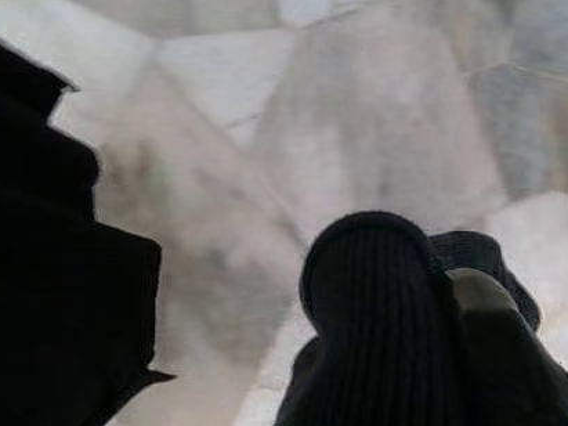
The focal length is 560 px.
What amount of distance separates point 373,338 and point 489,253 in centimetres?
4.8

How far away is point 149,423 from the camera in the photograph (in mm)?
639

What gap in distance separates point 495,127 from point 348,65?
19.7cm

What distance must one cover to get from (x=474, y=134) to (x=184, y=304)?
403 millimetres

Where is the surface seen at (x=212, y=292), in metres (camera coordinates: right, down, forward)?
(-0.084, 0.094, 0.667)

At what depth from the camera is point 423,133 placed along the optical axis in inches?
26.60

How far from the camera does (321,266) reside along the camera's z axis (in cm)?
7.6

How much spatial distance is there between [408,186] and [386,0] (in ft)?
0.81

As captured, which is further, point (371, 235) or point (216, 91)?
point (216, 91)

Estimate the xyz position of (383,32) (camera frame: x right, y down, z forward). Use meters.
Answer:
(0.126, -0.228, 0.712)

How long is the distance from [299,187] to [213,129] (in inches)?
5.22

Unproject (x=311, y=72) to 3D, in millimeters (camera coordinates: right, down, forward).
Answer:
(36, -176, 715)

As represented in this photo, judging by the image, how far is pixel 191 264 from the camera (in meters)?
0.68

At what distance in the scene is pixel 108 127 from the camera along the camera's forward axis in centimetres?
73.8

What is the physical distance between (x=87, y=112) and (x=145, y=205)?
0.492 feet

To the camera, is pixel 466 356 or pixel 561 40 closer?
pixel 466 356

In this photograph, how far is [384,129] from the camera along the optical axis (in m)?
0.68

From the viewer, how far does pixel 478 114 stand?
26.42 inches

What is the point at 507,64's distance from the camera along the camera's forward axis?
680 mm

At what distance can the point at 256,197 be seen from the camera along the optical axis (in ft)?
2.26

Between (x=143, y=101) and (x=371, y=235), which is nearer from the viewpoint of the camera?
(x=371, y=235)
